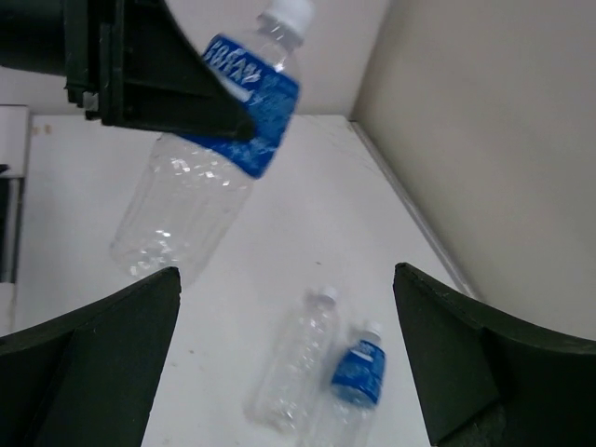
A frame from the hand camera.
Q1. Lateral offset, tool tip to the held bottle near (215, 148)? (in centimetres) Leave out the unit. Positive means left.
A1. +4.7

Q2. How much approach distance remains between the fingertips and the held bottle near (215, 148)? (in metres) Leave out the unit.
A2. 0.103

